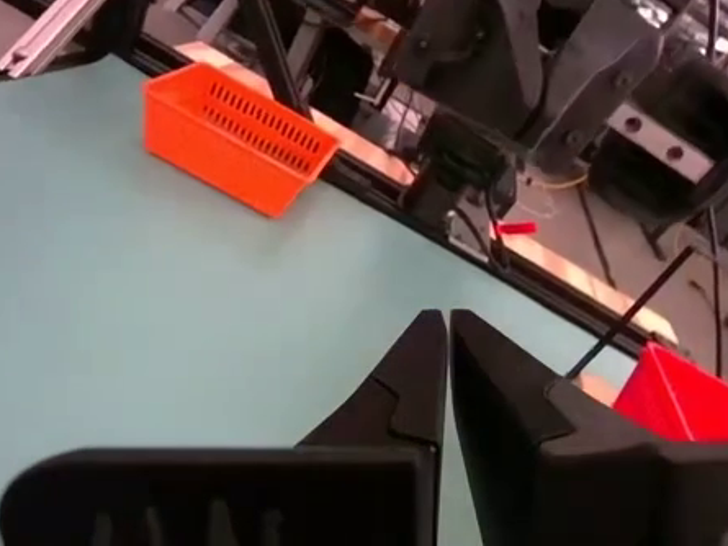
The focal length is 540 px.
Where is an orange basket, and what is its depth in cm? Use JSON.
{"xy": [220, 151], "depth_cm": 41.4}
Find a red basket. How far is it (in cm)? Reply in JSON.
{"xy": [666, 401], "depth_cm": 34.0}
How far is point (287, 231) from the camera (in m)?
0.442
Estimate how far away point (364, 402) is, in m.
0.069
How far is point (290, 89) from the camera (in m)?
0.498
